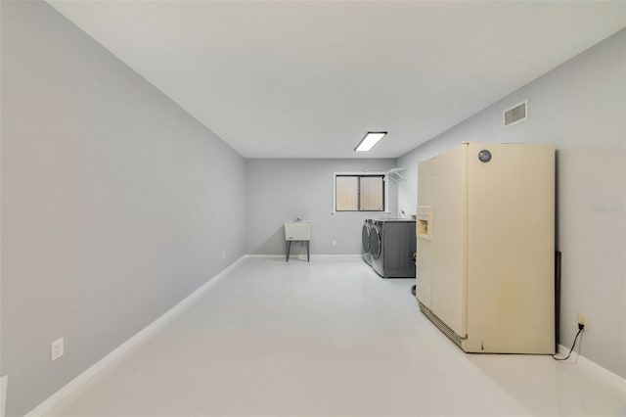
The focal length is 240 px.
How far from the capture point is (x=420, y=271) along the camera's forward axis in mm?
2783

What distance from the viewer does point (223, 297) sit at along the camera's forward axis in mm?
3197

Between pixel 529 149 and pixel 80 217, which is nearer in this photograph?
pixel 80 217

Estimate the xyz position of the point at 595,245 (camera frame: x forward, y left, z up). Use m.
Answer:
(1.69, -2.00, -0.26)

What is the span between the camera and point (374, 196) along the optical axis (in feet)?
19.0

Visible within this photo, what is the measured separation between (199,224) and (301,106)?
210 centimetres

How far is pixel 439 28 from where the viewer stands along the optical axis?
151 cm

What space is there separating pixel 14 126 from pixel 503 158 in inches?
124

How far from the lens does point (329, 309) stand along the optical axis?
279 cm

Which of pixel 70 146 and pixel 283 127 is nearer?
pixel 70 146

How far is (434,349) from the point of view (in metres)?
2.00

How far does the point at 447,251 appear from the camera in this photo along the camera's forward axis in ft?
7.27

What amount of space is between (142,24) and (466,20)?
1987 mm

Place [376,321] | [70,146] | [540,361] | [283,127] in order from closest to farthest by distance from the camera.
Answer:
[70,146] < [540,361] < [376,321] < [283,127]

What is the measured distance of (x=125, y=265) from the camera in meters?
1.95

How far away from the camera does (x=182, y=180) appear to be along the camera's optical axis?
2.87m

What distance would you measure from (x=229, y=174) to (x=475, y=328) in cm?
424

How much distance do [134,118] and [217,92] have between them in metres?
0.77

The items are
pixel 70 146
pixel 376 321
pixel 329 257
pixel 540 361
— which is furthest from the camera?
pixel 329 257

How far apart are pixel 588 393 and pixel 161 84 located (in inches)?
157

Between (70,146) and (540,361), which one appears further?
(540,361)

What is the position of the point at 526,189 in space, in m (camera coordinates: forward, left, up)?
(1.94, -1.74, 0.16)

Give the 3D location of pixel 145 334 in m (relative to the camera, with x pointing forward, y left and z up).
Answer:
(2.17, 1.52, -1.14)
